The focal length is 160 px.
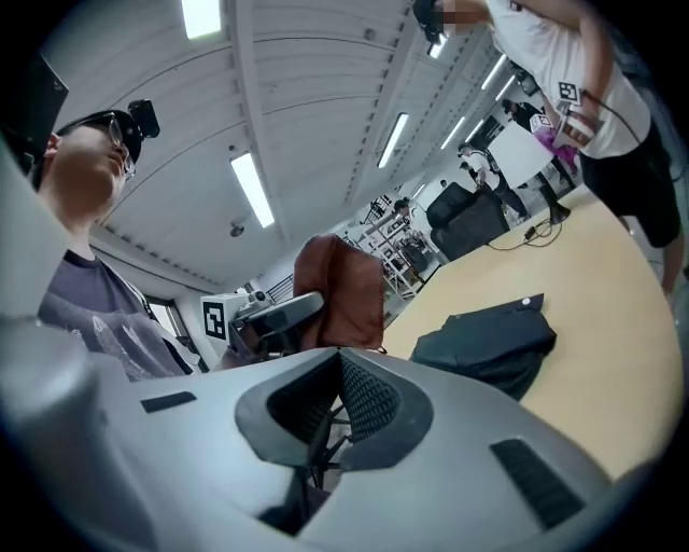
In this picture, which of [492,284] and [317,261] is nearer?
[317,261]

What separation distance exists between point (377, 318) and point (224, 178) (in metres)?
2.276

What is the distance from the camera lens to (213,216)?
5.986 feet

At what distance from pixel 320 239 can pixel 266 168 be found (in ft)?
6.934

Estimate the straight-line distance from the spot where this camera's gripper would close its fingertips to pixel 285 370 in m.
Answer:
0.040

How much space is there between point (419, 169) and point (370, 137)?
9.383 ft

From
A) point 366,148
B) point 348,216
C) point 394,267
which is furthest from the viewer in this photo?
point 348,216

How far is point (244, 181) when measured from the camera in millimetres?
1394

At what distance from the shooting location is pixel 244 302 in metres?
0.218

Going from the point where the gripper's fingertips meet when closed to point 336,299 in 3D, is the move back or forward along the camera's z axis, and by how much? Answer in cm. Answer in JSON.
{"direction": "forward", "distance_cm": 9.2}

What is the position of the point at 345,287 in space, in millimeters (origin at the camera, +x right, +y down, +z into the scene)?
(3, 19, 199)

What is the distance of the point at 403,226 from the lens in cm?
370.0

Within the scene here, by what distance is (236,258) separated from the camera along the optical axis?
2923 mm

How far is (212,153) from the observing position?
117.1 centimetres

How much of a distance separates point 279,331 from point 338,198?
3982mm

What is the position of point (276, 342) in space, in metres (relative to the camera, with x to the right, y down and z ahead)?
(-0.089, 0.094, 0.199)

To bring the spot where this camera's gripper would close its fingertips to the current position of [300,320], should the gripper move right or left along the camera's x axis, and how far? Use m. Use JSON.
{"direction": "left", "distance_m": 0.045}

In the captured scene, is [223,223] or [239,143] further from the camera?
[223,223]

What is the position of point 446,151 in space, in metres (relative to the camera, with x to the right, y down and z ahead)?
(3.197, -3.728, 3.845)

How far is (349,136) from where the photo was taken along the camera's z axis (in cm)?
221.8

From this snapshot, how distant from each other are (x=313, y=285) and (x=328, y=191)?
3.490 metres

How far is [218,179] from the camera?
1464mm

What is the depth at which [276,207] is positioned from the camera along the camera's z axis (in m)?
2.410

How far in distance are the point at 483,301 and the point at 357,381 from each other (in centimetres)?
57.0

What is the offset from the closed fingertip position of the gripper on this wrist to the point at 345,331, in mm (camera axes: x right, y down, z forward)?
(10, 21, 88)

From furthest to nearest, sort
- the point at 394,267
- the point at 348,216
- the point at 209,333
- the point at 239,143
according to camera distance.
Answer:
the point at 348,216 → the point at 394,267 → the point at 239,143 → the point at 209,333

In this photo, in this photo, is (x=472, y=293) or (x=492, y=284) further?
(x=472, y=293)
